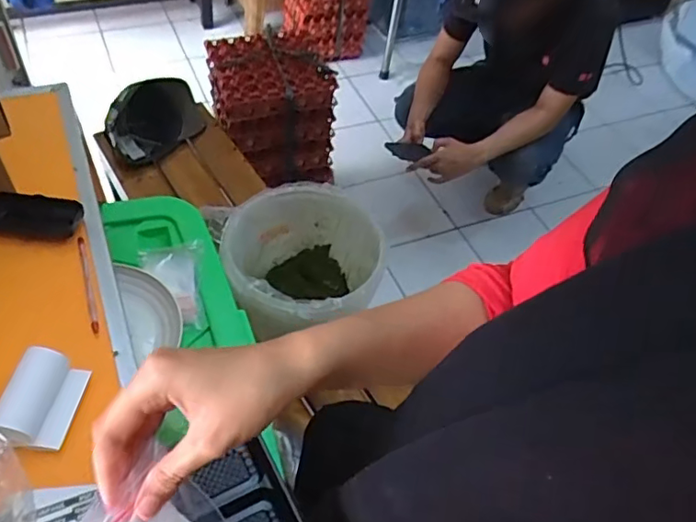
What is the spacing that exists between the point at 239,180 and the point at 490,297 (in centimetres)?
97.1

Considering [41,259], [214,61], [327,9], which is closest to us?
[41,259]

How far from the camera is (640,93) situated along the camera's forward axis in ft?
8.514

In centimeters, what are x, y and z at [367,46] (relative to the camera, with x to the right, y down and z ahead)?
(8.8, -98.7, 262.3)

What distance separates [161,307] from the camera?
2.510 ft

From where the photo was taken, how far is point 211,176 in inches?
51.57

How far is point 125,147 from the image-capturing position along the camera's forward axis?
1328 millimetres

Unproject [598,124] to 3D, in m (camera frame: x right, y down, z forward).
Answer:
(1.094, -0.598, 2.544)

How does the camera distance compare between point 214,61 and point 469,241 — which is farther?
point 469,241

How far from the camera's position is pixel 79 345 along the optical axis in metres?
0.685

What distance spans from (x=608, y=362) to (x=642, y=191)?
0.077 meters

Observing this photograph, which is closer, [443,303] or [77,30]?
[443,303]

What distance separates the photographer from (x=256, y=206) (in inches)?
37.49

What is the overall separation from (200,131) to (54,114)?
0.605 m

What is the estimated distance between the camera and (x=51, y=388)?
527 mm

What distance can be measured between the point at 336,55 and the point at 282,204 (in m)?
1.832

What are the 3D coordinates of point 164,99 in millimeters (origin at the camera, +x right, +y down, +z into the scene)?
(-458, -401, 1397)

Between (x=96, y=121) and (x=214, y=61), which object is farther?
(x=96, y=121)

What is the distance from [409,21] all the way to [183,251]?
7.182 feet

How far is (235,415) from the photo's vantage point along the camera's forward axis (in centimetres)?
30.0

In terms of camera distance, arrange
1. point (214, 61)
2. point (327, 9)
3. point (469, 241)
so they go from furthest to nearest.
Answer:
point (327, 9) → point (469, 241) → point (214, 61)

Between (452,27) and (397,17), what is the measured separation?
829mm

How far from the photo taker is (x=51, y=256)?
66.0cm
